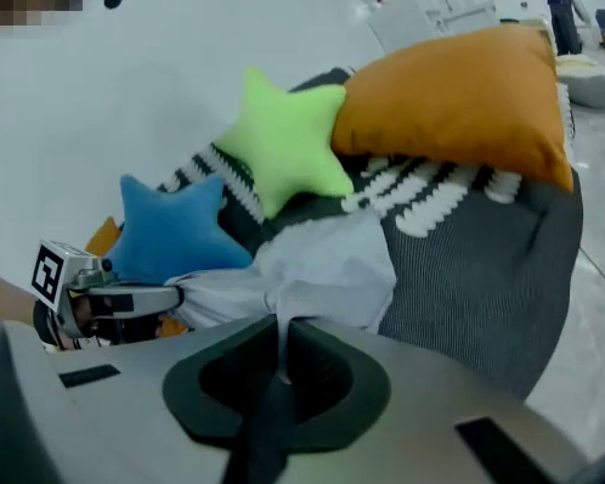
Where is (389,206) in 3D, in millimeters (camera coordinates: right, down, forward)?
(135, -53, 269)

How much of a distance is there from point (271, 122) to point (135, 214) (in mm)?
352

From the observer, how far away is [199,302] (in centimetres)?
16.5

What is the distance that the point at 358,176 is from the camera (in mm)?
413

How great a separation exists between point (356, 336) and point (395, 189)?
0.299 m

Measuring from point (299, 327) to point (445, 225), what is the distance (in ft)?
0.725

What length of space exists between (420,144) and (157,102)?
2.230ft

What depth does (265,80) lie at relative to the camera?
317 mm

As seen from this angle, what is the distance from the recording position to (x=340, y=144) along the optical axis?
366 mm

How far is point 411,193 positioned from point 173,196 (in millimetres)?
467

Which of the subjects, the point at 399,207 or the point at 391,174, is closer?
the point at 399,207

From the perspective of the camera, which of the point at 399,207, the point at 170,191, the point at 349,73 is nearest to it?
the point at 399,207

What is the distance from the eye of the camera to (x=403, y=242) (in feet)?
0.715

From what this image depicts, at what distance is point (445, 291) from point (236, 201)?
48.0cm

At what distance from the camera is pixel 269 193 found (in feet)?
1.377

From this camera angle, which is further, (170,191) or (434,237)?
(170,191)

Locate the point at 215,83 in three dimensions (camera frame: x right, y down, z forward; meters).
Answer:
(-0.265, -0.499, 0.412)

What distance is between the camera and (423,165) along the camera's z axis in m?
0.305

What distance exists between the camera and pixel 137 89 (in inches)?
12.04

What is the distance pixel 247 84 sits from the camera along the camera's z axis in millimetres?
324

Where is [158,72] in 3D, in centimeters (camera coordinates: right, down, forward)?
(-42.9, -51.1, 31.5)

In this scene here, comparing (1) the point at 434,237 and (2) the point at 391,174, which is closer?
(1) the point at 434,237

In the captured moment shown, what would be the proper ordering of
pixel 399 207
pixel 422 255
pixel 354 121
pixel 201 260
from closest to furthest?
pixel 422 255 < pixel 399 207 < pixel 354 121 < pixel 201 260
